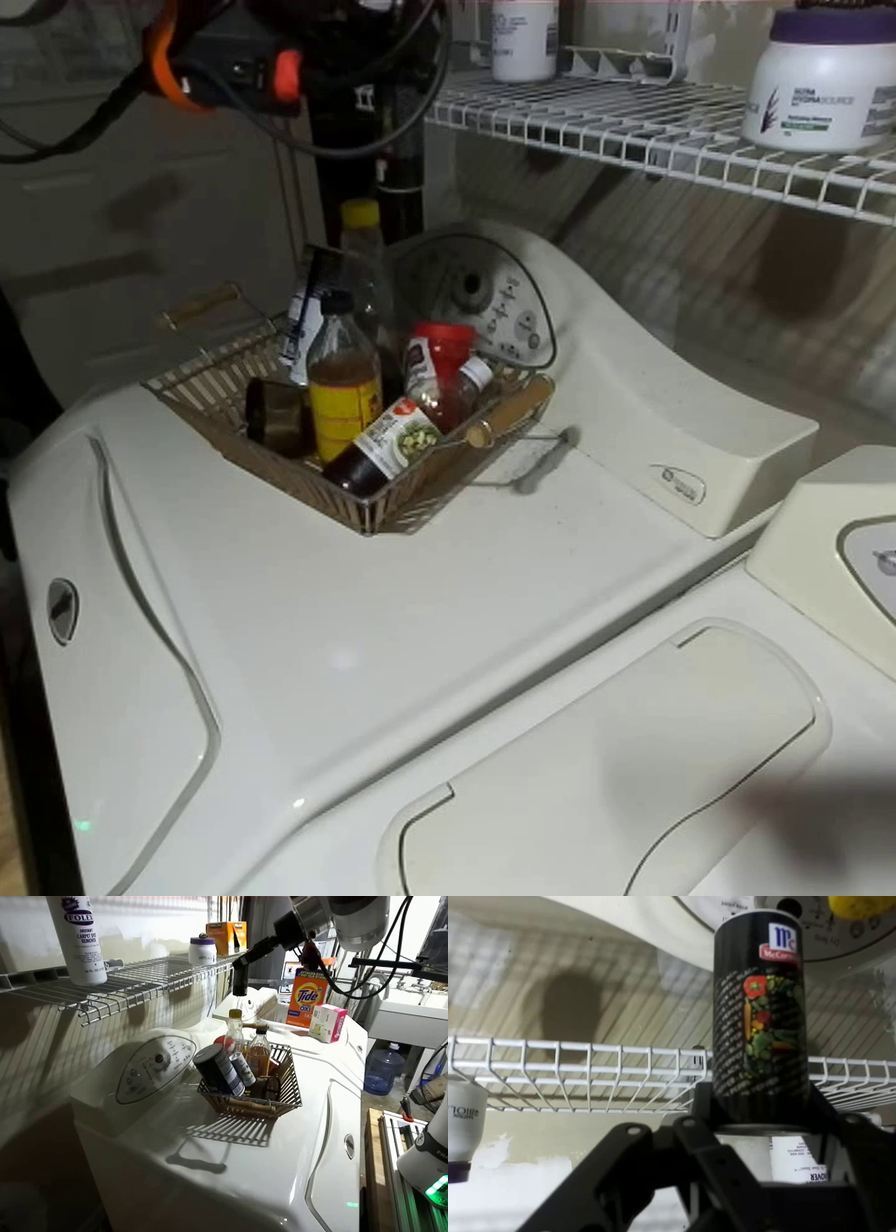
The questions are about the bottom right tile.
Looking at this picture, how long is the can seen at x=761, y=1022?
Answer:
roughly 8.8 cm
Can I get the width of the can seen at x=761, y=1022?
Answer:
roughly 3.8 cm
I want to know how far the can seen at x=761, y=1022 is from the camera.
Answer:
roughly 13.8 cm
